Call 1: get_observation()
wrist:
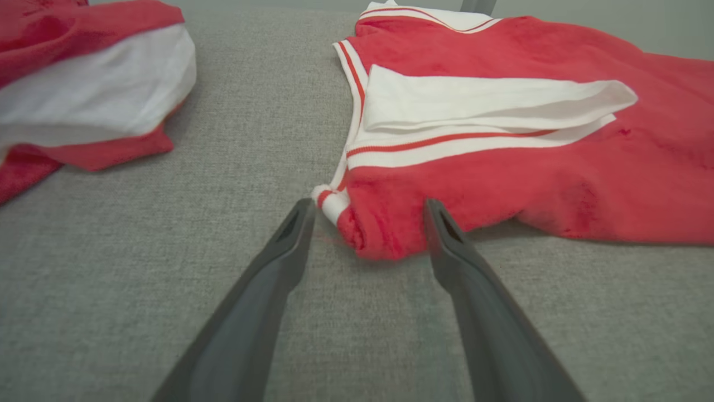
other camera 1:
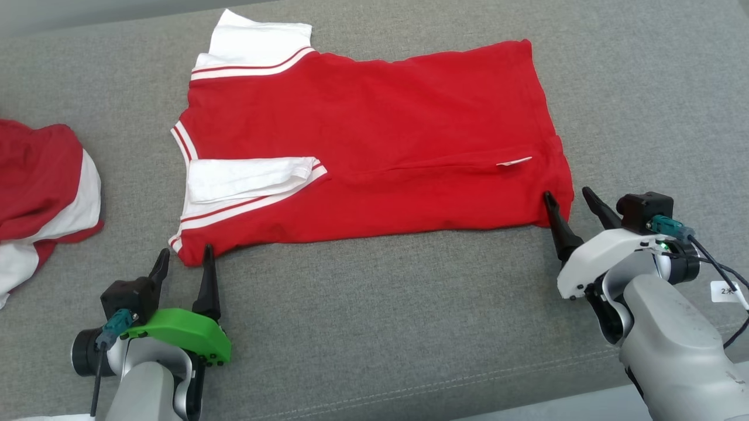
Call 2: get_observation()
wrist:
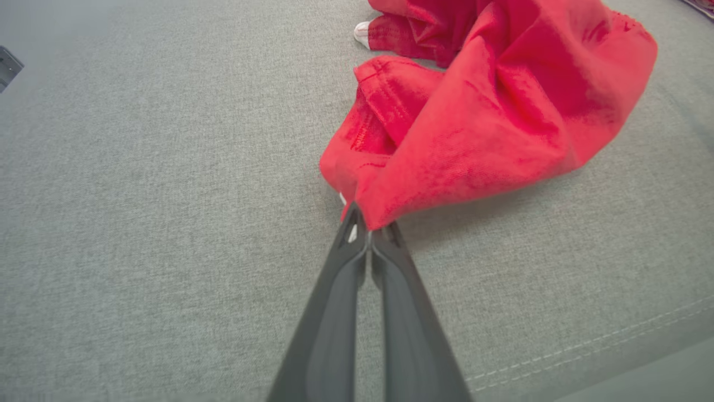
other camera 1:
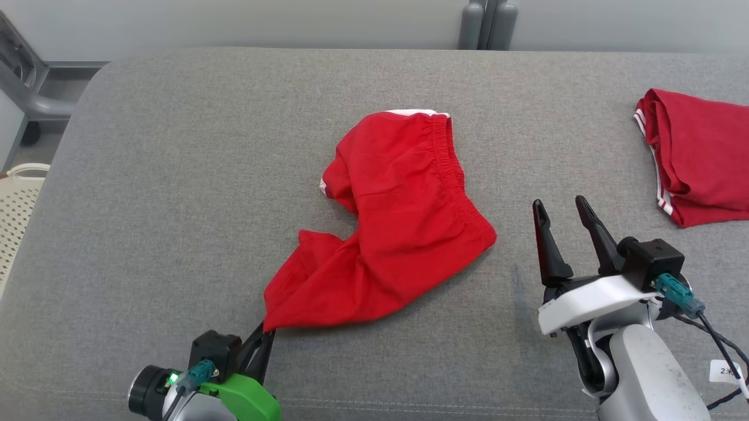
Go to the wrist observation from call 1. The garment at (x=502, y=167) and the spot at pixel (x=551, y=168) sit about 0.022 m from each other.
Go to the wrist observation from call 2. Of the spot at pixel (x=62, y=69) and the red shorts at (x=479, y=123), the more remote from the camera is the spot at pixel (x=62, y=69).
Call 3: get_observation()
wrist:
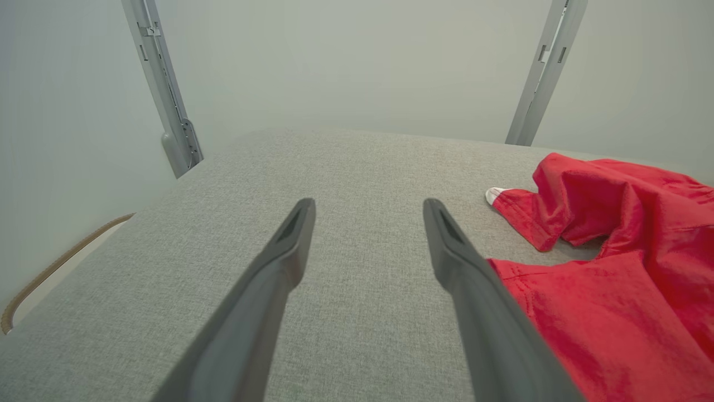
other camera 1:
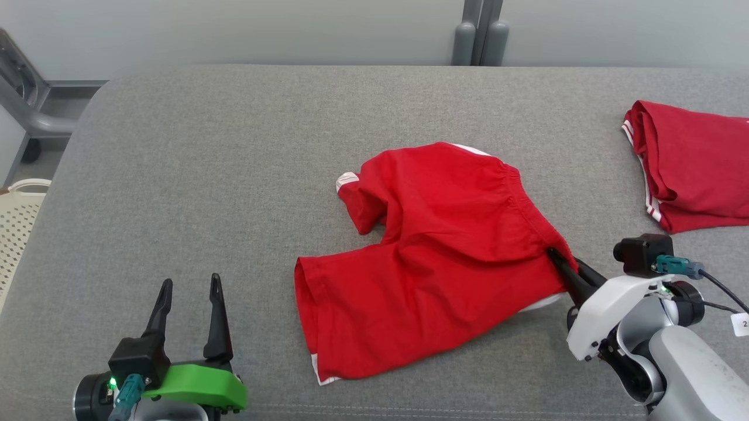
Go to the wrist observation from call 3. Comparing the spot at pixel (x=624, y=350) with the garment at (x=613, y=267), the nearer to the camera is the spot at pixel (x=624, y=350).
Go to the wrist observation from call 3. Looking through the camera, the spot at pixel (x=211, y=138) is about 0.874 m away.
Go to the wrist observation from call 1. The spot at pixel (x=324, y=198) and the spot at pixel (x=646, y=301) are 0.144 m apart.
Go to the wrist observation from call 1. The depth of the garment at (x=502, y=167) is 0.119 m.
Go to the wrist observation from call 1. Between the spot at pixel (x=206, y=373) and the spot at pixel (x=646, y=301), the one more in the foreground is the spot at pixel (x=206, y=373).
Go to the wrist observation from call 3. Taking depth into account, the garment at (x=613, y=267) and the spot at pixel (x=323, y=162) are 0.314 m apart.
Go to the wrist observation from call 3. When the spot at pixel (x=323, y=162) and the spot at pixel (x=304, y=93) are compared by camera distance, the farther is the spot at pixel (x=304, y=93).
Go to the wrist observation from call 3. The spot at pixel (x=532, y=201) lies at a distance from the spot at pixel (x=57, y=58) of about 0.766 m.
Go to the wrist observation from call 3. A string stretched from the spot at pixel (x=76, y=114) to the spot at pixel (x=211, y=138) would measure 0.392 m.
